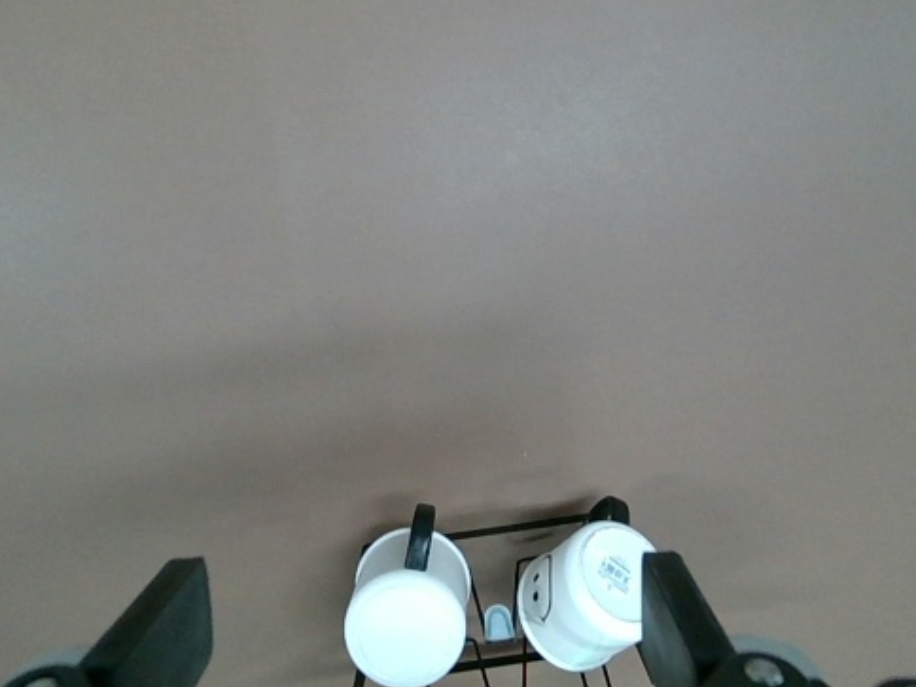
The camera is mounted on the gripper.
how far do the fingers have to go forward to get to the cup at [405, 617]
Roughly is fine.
The cup at [405, 617] is 33 cm ahead.
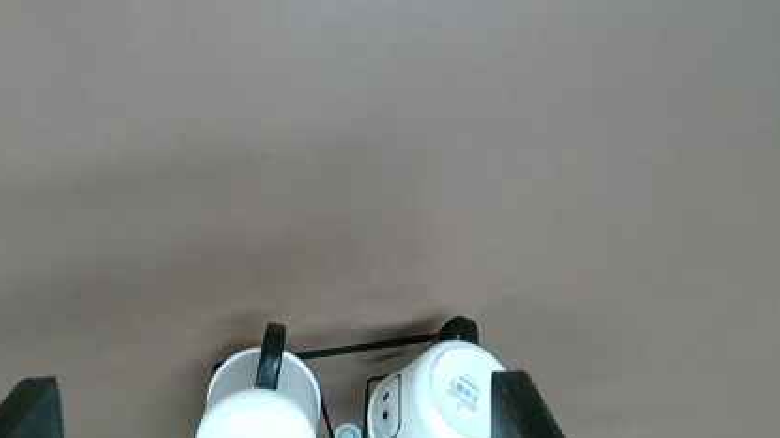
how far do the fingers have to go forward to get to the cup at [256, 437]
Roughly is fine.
The cup at [256, 437] is 33 cm ahead.
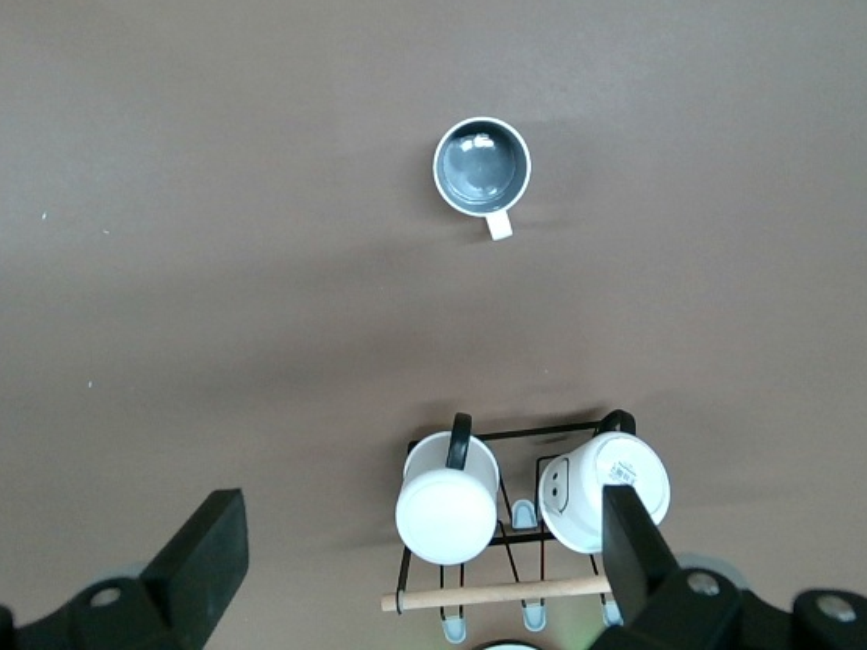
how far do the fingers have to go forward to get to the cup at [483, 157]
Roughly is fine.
The cup at [483, 157] is 43 cm ahead.
